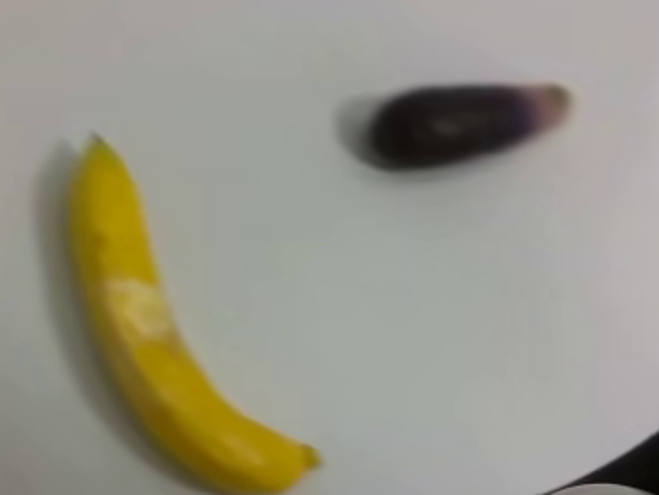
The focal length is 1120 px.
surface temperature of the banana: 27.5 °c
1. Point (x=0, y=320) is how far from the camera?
Approximately 0.488 meters.
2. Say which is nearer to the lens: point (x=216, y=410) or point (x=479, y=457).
Point (x=216, y=410).
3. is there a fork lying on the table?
no, there isn't
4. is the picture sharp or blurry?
it's pretty blurry, with soft edges on everything.
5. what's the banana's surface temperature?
27.5 °c
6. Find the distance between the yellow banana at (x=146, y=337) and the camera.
Approximately 0.484 meters.
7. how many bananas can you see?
just one
